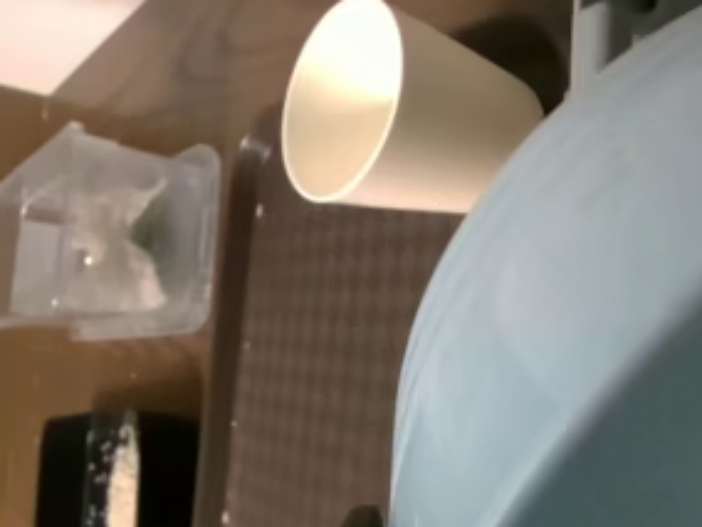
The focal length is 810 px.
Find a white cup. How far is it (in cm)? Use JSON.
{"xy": [411, 119], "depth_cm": 26.4}
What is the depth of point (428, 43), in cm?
27.4
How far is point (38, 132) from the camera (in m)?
1.103
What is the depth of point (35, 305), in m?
0.770
